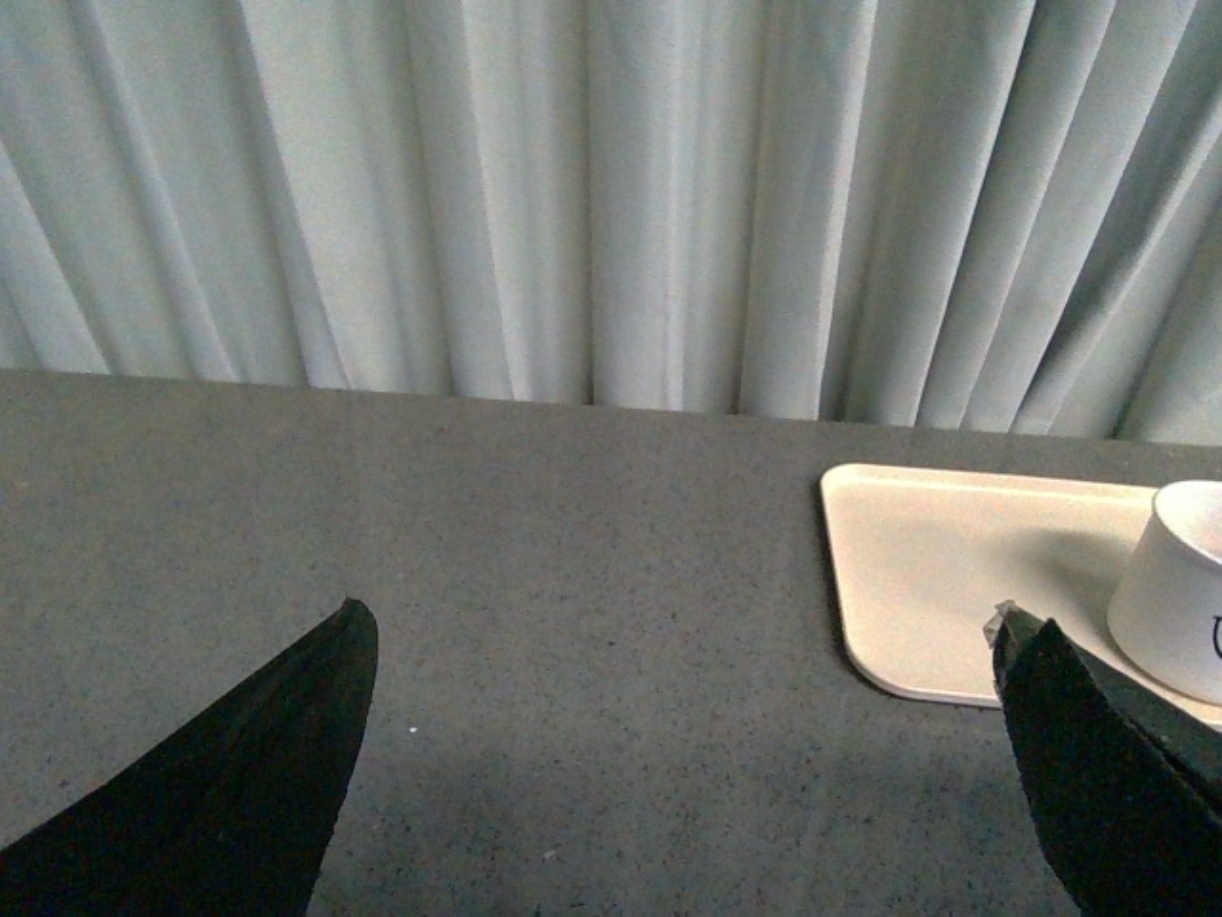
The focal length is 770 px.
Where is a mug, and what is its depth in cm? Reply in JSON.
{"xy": [1165, 610], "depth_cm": 38.4}
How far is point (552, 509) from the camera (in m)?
0.55
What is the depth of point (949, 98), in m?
0.51
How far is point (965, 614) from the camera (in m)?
0.45
